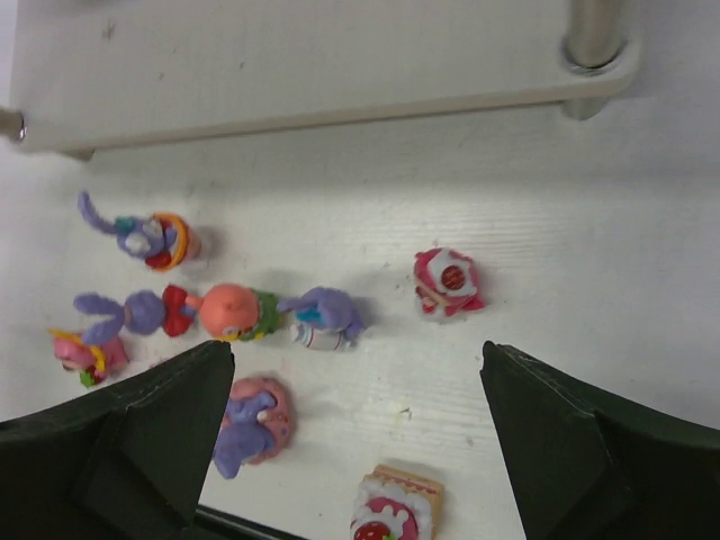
(1) Were the wrist camera rolled upside down about its lens axis, would the purple bunny at x=323, y=308 show up to the left or right of the metal leg at x=593, y=45?
A) left
B) right
Solution: B) right
(2) If something were placed exactly halfway between the plastic toy at x=259, y=422 and the metal leg at x=593, y=45, would it appear to the right of the plastic toy at x=259, y=422?
A) no
B) yes
Solution: B) yes
(3) Stretching a string straight from the camera to each, which of the plastic toy at x=259, y=422 or the metal leg at x=593, y=45 needs less string?
A) the metal leg
B) the plastic toy
Solution: A) the metal leg
(4) Suppose the wrist-camera picture is spun 180 degrees. Of the purple bunny at x=323, y=308 or the plastic toy at x=259, y=422, which ends up closer to the image's top?
A) the purple bunny
B) the plastic toy
Solution: B) the plastic toy
(5) If the plastic toy at x=259, y=422 is the target, is a leftward correction in the camera view the wrong move?
A) yes
B) no
Solution: B) no
